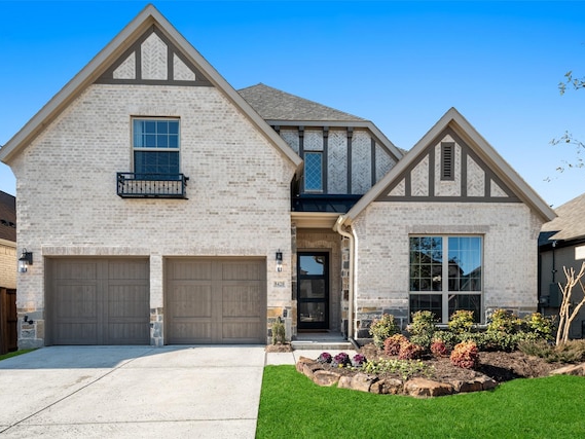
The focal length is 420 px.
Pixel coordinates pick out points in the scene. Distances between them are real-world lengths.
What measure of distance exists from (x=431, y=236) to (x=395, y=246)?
1.00 m

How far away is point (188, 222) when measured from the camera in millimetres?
11074

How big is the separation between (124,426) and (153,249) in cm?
587

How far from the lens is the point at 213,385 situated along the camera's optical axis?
7.45 m

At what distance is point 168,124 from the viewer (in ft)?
37.0

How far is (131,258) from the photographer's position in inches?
442

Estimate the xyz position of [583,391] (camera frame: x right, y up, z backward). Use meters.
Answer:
(4.81, -2.84, -6.88)

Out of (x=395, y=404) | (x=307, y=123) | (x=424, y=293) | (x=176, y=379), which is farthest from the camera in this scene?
(x=307, y=123)

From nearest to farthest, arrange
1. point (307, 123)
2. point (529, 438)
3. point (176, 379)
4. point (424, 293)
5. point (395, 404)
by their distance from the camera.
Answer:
point (529, 438)
point (395, 404)
point (176, 379)
point (424, 293)
point (307, 123)

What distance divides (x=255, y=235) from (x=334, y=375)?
4.78 m

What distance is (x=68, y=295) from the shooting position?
36.7 ft

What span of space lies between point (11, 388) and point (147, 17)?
904 cm

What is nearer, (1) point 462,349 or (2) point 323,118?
(1) point 462,349

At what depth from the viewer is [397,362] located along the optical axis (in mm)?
7962

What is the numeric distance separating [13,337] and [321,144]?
10664 mm

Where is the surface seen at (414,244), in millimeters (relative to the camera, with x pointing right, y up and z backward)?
(3180, -641, -10816)

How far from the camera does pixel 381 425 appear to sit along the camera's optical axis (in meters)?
5.55

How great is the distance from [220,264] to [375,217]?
435cm

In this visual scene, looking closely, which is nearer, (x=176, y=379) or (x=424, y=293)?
(x=176, y=379)

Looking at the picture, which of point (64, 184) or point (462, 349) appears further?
point (64, 184)

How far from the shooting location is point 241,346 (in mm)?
10947

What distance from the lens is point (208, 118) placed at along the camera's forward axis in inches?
439

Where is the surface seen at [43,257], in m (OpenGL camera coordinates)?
(-6.52, -1.00, -10.91)
